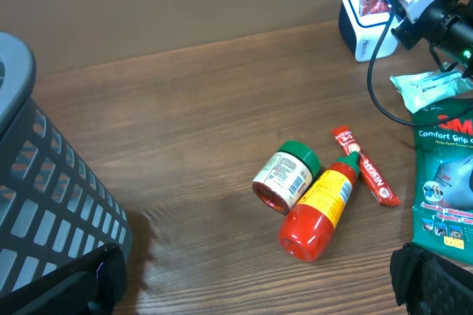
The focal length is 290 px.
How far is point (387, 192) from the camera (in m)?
0.404
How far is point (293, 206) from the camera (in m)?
0.376
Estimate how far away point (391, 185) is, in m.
0.427
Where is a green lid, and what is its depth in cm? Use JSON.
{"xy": [292, 147], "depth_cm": 39.6}
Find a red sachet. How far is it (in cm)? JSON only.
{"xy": [372, 178], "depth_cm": 41.9}
